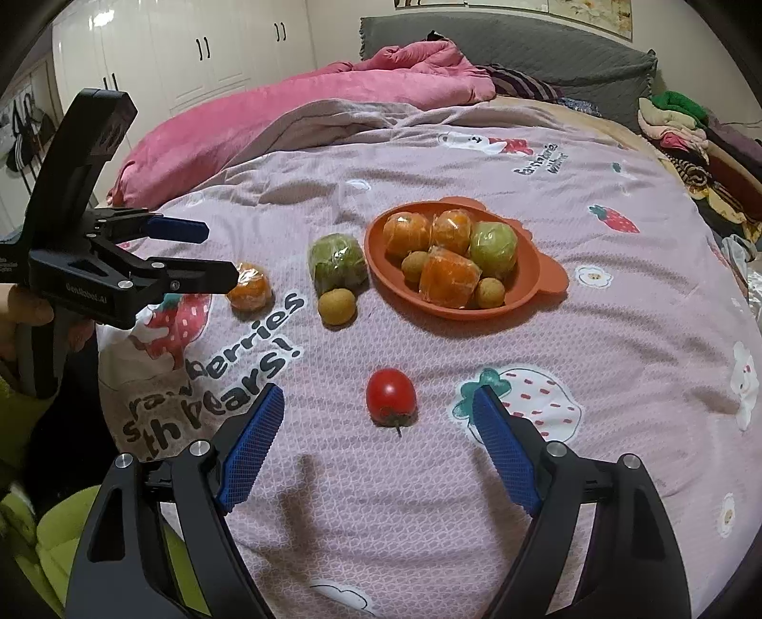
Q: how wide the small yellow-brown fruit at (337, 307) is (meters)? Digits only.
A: 0.026
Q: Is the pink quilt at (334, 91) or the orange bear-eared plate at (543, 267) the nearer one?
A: orange bear-eared plate
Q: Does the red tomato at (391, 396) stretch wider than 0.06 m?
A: No
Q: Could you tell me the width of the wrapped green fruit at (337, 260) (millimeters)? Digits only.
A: 40
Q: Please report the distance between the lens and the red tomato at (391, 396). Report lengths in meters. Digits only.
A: 0.146
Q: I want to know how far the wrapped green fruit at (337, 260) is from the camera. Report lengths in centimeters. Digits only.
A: 20.0
